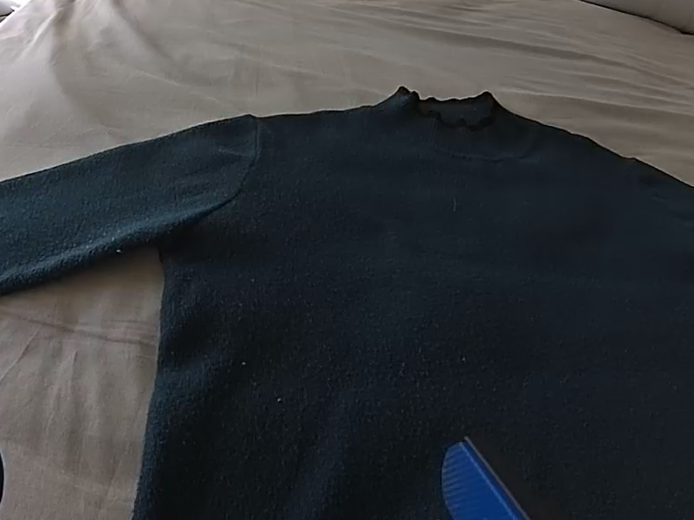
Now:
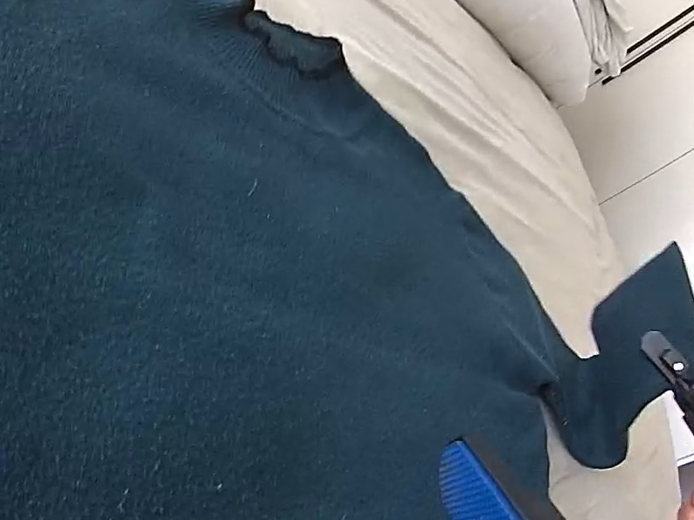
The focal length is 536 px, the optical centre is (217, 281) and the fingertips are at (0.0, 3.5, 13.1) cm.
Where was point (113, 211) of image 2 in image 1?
[367, 237]
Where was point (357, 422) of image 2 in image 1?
[565, 323]
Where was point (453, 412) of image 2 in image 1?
[655, 310]
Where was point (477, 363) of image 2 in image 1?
[676, 273]
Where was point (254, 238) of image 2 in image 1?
[463, 233]
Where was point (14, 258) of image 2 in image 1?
[317, 267]
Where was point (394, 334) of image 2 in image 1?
[590, 268]
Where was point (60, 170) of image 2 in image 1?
[331, 225]
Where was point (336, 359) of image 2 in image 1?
[540, 288]
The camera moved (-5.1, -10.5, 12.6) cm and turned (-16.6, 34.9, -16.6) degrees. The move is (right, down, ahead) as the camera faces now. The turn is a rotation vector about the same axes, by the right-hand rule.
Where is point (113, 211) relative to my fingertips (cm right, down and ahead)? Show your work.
Match in image 1: (367, 237)
Lens distortion: small
Corrected for the turn = (367, 237) rotated by (16.6, -34.9, 16.6) degrees = (63, 67)
Disparity in y = 67 - 211 = -144 px
Pixels from centre = 67 - 281 = -214 px
Depth = (focal length × move down - pixels from centre × move ahead) / disparity = (536 × (-10.5) - (-214) × 12.6) / (-144) = (-5628 - (-2696.4)) / (-144) = -2931.6 / (-144) = 20.4 cm
Right of the camera = (x - centre x) × depth / focal length = (113 - 217) × 20.4 / 536 = -4.0 cm
Down from the camera = (y - centre y) × depth / focal length = (211 - 281) × 20.4 / 536 = -2.7 cm
From the fingertips = (right, down, depth) - fingertips = (-4.0, -2.7, 20.4) - (0.0, 3.5, 13.1) = (-4.0, -6.2, 7.3) cm
Between the fingers? no
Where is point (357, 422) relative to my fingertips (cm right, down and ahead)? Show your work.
Match in image 1: (565, 323)
Lens distortion: too large to triangulate
Depth by eye ≈ 24.7 cm
Right of the camera ≈ 6.7 cm
Down from the camera ≈ 6.8 cm
From the fingertips = (right, down, depth) - fingertips = (6.7, 6.8, 24.7) - (0.0, 3.5, 13.1) = (6.7, 3.3, 11.6) cm
Between the fingers? no
